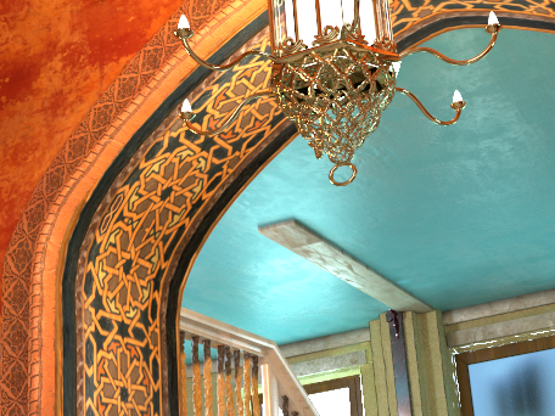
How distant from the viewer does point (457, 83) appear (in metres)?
6.75

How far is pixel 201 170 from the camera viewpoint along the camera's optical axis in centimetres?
592

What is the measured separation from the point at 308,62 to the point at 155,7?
2026 mm

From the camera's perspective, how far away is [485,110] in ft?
23.5

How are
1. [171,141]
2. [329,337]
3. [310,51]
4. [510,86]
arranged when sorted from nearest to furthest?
[310,51]
[171,141]
[510,86]
[329,337]

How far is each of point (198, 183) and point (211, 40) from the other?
3.35 feet

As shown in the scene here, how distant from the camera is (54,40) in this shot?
5.71 m

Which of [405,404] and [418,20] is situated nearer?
[418,20]

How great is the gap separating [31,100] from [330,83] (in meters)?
2.36

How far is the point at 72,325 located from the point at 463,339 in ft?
25.2

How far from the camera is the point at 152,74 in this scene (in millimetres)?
5346

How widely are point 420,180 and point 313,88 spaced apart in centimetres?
485

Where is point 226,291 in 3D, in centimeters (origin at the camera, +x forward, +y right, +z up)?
(1081, -47, -86)

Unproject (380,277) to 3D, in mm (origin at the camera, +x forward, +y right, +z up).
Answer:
(10693, 1096, -725)

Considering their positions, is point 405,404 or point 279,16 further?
point 405,404

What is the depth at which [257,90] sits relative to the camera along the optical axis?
572 cm

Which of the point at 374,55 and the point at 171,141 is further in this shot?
the point at 171,141

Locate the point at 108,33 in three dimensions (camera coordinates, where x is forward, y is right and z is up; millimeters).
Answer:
(5568, -865, 904)

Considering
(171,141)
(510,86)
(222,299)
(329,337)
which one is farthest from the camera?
(329,337)

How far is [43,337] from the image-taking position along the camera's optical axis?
5.11 meters

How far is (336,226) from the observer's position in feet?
30.3

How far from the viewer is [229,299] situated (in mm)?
11112

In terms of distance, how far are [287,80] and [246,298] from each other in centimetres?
748
